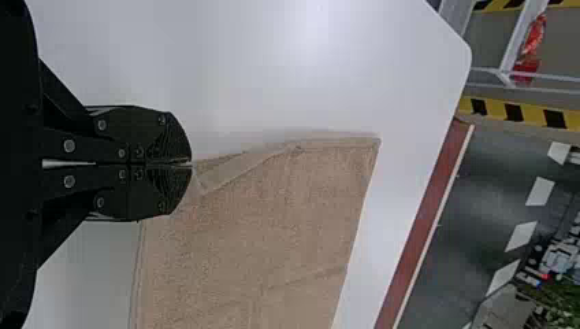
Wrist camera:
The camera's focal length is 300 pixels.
Give the 3D distance separating the surface at (364, 95) and the surface at (292, 214). Use centimetres. -> about 18.4 cm
Tell me if the surface at (520, 280) is beyond 400 cm from the camera. (Y/N) -> Y
is the surface at (364, 95) further away than 20 cm from cam
(Y/N) -> Y
Distance between the surface at (383, 87) and the surface at (255, 267) please
Use centimetres. -> about 29.5 cm
which of the surface at (472, 118) and the surface at (255, 267) does the camera see from farther away -> the surface at (472, 118)
Does the surface at (196, 135) fall at a range of less than 60 cm from the camera? (Y/N) -> Y
Less than 20 cm from the camera: is that where the surface at (292, 214) is? (Y/N) -> N
distance from camera to the surface at (383, 87)? Use centimetres. -> about 41.0 cm
